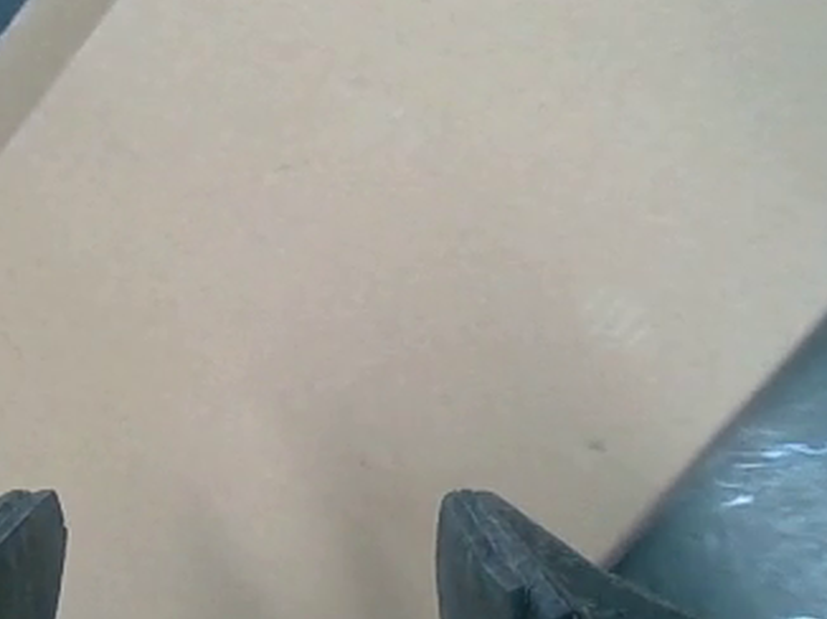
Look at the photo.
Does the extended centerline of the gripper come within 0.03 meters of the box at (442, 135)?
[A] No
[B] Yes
[A] No
